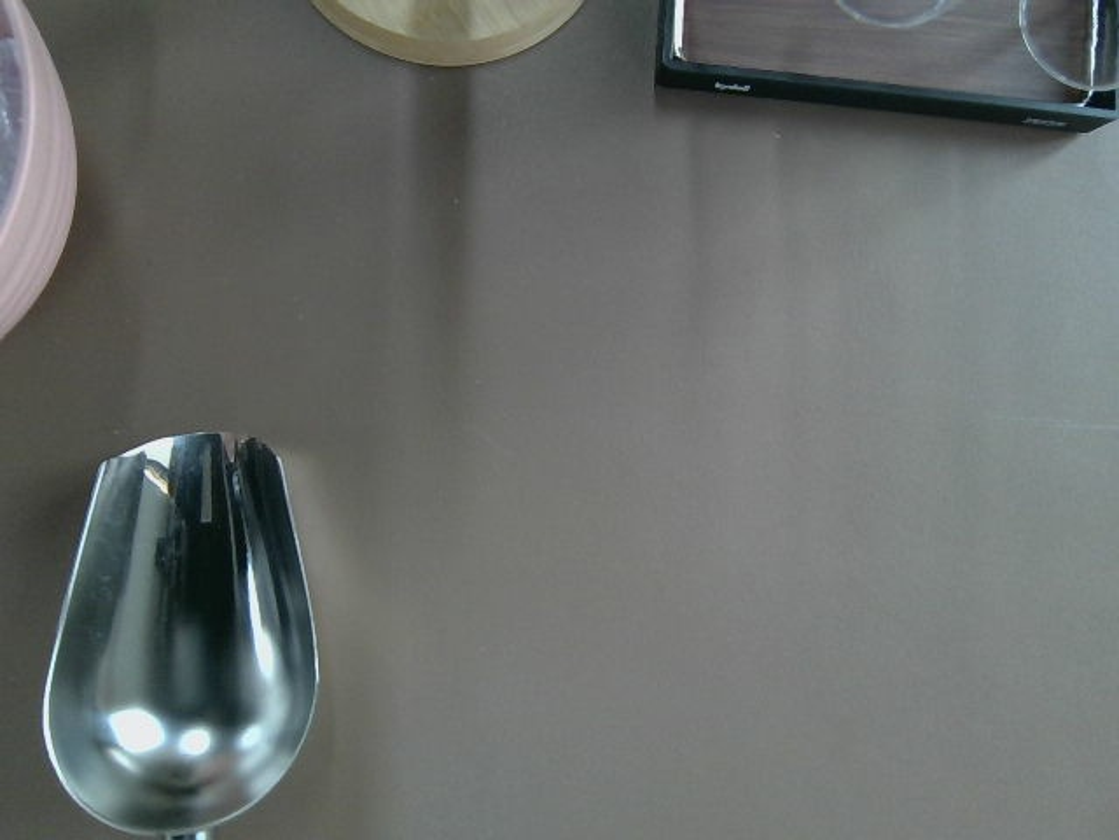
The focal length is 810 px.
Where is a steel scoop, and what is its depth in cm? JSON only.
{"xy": [184, 664], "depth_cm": 30.0}
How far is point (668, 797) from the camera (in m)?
0.336
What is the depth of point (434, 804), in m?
0.328
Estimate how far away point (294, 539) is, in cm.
31.2
